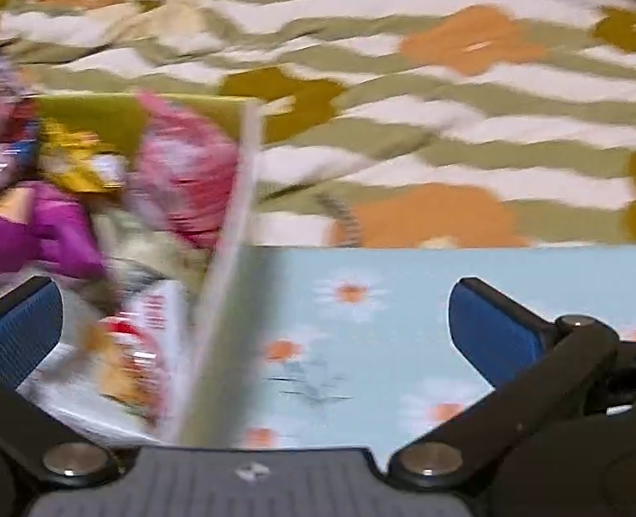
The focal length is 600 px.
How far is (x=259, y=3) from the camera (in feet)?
3.678

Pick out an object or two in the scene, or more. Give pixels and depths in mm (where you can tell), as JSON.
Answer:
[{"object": "yellow-green box", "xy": [243, 161], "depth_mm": 383}, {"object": "purple bag", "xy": [32, 234], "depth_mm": 327}, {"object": "light blue daisy cloth", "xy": [439, 333]}, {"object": "pink bag", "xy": [186, 161], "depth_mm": 368}, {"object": "green striped flower duvet", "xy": [405, 63], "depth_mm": 975}]

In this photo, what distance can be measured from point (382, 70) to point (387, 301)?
62.2cm

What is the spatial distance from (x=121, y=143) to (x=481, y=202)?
0.490m

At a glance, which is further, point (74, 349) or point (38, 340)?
point (74, 349)

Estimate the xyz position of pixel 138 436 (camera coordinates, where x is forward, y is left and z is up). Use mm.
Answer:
(239, 72, -77)

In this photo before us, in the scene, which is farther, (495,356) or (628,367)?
(495,356)

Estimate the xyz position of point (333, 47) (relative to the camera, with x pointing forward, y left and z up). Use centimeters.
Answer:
(102.2, -3.1, 36.9)

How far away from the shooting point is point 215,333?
0.302 metres

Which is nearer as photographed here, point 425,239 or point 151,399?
point 151,399

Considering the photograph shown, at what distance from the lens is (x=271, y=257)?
19.16 inches

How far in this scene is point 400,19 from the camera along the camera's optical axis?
1.060m

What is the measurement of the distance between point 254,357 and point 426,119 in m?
0.555

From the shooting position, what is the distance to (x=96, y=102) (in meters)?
0.441

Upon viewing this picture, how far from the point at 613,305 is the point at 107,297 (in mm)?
368

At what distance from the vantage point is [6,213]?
0.317m

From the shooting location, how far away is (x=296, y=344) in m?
0.430

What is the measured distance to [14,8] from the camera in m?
1.023
